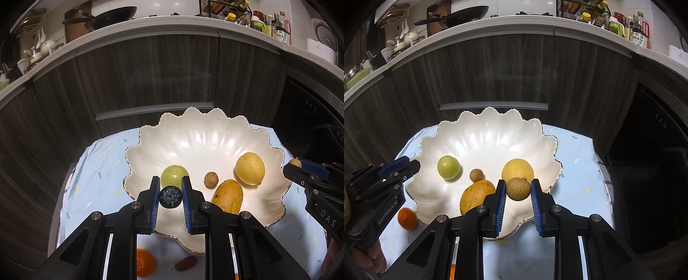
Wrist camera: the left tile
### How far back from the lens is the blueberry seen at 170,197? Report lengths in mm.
106 millimeters

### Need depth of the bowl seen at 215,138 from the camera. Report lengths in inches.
11.5 inches

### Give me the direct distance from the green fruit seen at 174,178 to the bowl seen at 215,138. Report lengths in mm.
154 millimeters

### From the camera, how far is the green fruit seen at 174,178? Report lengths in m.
0.194 meters

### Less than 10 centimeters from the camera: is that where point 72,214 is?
no

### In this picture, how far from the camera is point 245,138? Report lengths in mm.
260 millimeters

